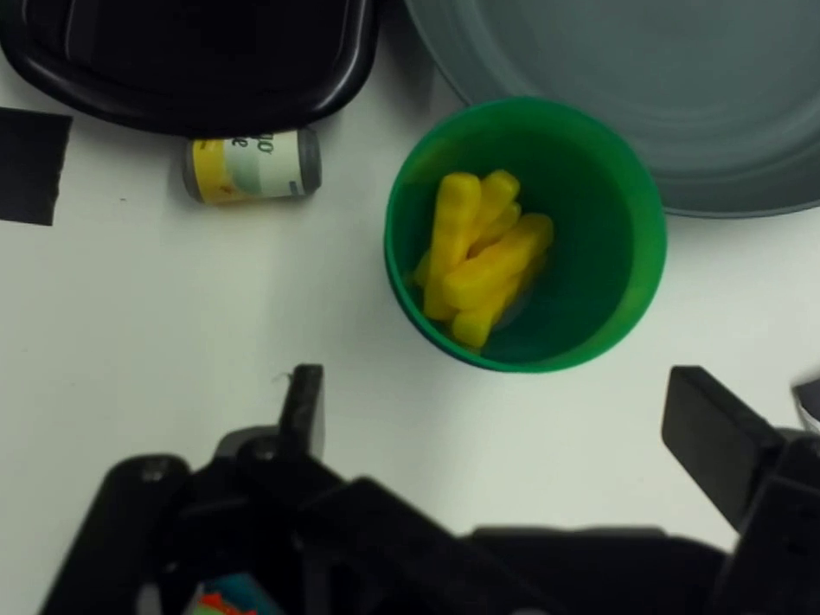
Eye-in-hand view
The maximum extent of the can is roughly 0.054 m.
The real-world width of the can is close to 0.026 m.
